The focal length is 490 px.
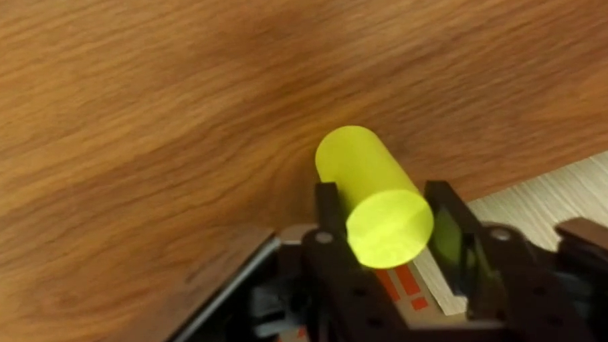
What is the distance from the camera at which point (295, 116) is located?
19.6cm

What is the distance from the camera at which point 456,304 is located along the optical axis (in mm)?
223

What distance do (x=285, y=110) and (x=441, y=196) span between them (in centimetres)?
7.0

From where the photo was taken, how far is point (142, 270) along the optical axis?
0.714ft

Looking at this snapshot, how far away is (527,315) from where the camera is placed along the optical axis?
0.092 m

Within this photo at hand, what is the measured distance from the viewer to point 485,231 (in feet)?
0.437

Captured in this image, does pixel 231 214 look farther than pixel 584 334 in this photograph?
Yes

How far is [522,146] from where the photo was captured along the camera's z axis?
0.218 metres

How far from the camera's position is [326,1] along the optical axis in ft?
0.586

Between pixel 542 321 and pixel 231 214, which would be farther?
pixel 231 214

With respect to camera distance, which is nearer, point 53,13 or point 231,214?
point 53,13

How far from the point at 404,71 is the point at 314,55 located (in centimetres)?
3.7

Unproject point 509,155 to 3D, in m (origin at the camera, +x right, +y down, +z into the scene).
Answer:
(0.092, -0.007, 0.219)

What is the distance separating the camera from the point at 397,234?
0.543ft

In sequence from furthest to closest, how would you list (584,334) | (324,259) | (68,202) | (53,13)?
(68,202) > (53,13) > (324,259) > (584,334)

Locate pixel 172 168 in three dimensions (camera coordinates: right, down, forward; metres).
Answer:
(-0.053, -0.001, 0.198)

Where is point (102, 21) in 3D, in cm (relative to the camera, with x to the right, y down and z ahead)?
(-7.0, -5.2, 17.1)

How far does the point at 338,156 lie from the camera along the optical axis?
188mm

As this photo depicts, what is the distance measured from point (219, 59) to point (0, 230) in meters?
0.114

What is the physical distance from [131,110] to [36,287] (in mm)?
93

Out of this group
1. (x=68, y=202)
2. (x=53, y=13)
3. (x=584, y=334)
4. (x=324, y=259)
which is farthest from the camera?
(x=68, y=202)

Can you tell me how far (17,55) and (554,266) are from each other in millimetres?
182
